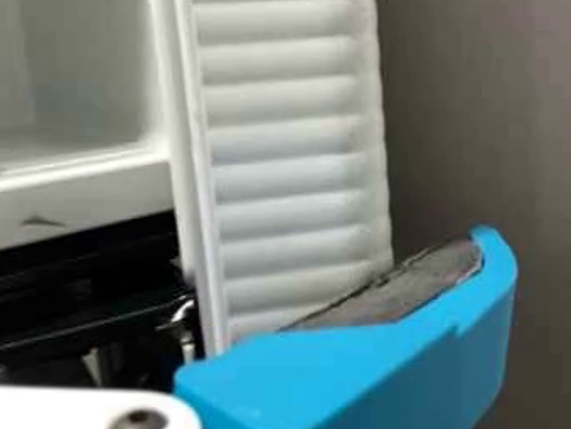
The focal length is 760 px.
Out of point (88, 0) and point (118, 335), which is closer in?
point (118, 335)

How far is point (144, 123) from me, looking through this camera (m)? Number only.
0.539

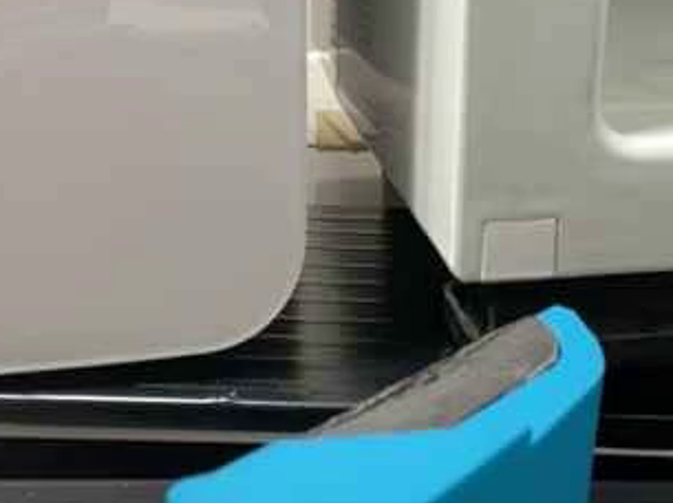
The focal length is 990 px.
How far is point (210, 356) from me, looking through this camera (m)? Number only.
0.272

